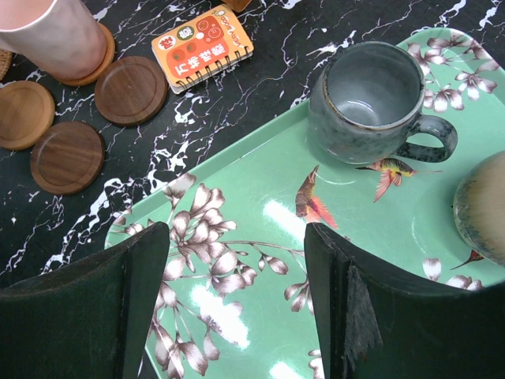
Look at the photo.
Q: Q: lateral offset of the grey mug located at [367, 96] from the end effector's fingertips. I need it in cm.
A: Right by 12.8 cm
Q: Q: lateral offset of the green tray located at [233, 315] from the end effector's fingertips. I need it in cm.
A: Left by 1.0 cm
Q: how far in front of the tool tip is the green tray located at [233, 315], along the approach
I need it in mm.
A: 19 mm
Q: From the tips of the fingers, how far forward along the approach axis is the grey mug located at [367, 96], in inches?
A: 7.5 in
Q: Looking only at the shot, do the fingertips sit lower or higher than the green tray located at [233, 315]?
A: Higher
